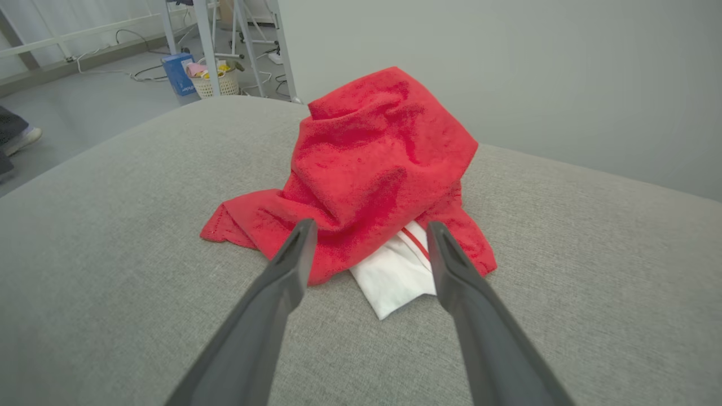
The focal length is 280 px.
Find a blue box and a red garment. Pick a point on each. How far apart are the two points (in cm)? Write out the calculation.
Blue box: at (176, 61), depth ≈ 148.1 cm
Red garment: at (384, 151), depth ≈ 21.0 cm
Difference across the image ≈ 125.5 cm
Depth difference = 148.1 - 21.0 = 127.1 cm
Straight-line distance = √(difference across the image² + depth difference²) = √(125.5² + 127.1²) = 178.6 cm
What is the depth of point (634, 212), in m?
0.262
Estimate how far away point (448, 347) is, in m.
0.176
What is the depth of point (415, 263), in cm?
20.6
